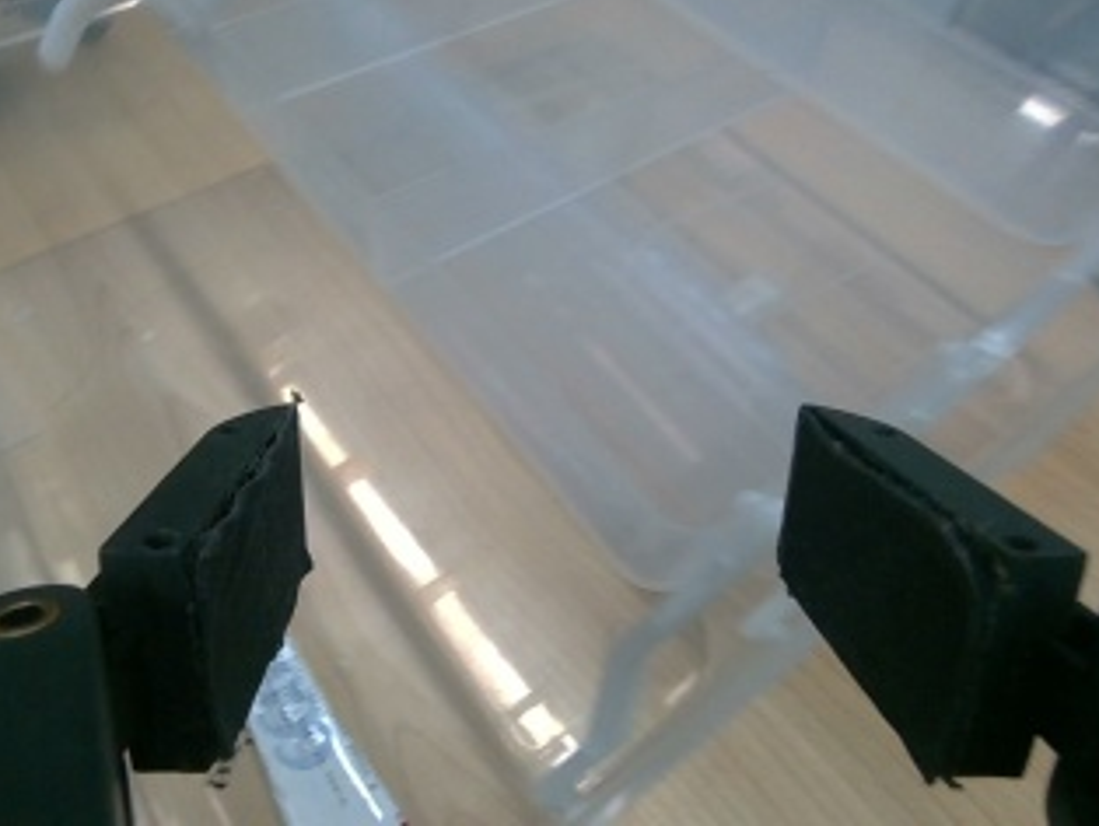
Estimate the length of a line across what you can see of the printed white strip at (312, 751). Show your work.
Actual span ~ 2.4 cm
Endpoints: (269, 780), (342, 732)
Apparent span = sqrt((342 - 269)**2 + (780 - 732)**2) = 87 px
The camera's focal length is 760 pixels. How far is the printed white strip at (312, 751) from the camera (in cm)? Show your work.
Distance from the camera = focal length * actual span / apparent span = 760 * 2.4 / 87 = 21.0 cm
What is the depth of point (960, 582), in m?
0.071
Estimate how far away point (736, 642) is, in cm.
25.0
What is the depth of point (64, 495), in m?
0.272
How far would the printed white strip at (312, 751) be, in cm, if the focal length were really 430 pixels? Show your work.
Distance from the camera = focal length * actual span / apparent span = 430 * 2.4 / 87 = 11.9 cm
